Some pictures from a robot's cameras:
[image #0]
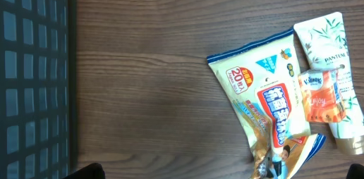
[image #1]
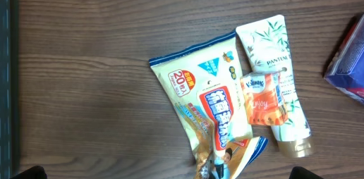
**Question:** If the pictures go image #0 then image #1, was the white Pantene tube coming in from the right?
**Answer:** yes

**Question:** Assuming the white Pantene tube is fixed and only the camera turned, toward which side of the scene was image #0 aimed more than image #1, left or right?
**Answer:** left

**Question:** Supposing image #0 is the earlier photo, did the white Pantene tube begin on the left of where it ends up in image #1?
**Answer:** no

